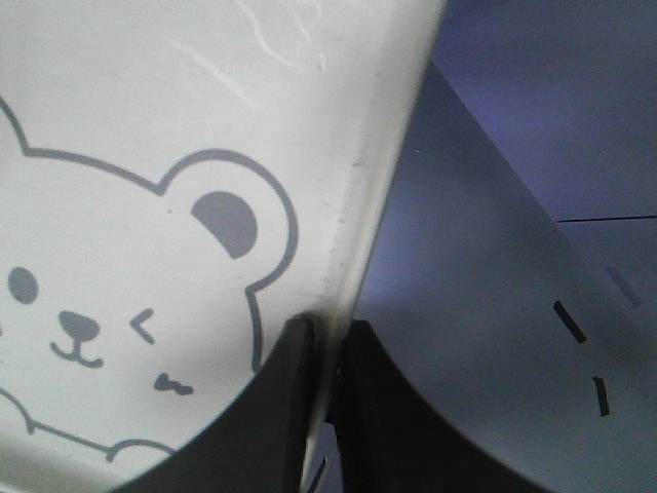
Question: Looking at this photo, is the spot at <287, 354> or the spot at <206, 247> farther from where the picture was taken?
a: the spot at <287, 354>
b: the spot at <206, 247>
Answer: b

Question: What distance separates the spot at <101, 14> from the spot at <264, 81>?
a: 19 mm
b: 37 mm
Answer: b

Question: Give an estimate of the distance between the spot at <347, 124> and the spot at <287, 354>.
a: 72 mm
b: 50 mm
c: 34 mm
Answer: b

